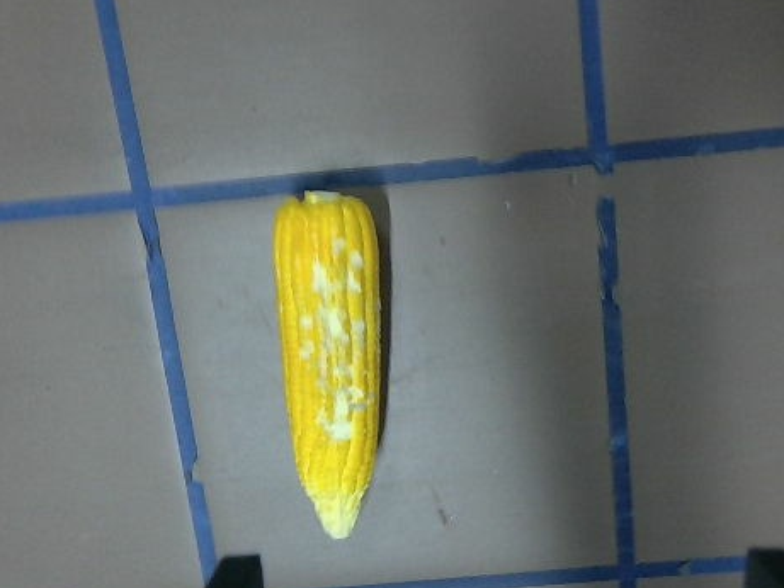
### Give your best guess for how wide the corn located at (323, 233) is.
(a) 46 mm
(b) 92 mm
(a) 46 mm

### What's the depth to the corn located at (323, 233)?
(a) 187 mm
(b) 367 mm
(c) 262 mm
(b) 367 mm

### length the corn located at (323, 233) please
(a) 372 mm
(b) 529 mm
(c) 184 mm
(d) 262 mm
(c) 184 mm

